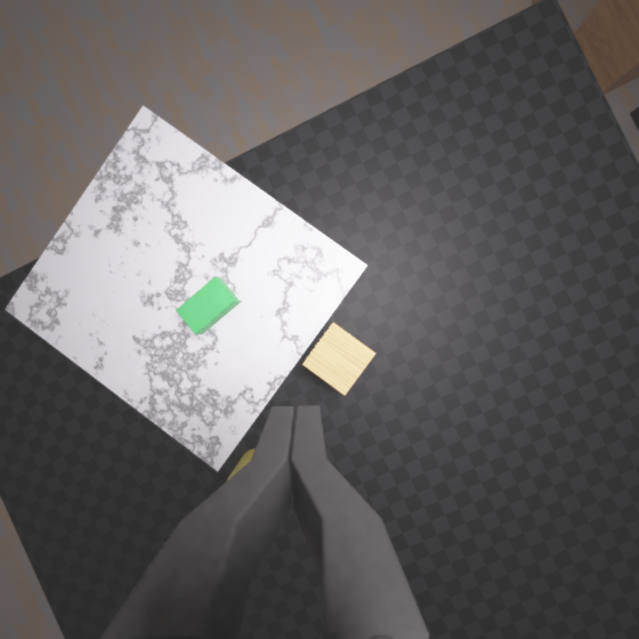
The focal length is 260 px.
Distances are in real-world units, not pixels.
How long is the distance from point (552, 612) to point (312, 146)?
69.9 cm

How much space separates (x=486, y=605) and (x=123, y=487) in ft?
1.71

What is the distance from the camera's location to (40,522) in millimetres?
378

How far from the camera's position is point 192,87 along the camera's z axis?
124.9 centimetres

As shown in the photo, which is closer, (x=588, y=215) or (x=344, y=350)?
(x=344, y=350)

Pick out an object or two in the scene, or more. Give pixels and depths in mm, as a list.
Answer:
- block (208,306): 340 mm
- cube (339,358): 298 mm

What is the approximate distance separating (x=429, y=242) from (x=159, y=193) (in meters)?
0.38

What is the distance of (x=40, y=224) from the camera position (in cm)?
128.6

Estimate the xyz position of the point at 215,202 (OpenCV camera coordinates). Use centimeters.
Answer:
(-14.5, -16.2, 36.4)

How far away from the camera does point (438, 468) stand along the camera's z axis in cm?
35.3

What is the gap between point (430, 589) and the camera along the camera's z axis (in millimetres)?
354

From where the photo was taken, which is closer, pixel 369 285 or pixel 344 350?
pixel 344 350

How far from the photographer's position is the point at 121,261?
0.37 meters

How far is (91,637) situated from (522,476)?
25.34 inches

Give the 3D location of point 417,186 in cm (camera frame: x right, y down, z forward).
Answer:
(13.1, -17.8, 35.2)

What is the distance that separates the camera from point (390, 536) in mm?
356

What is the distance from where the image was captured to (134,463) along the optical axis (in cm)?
37.2

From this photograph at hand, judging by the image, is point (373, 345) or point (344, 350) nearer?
point (344, 350)
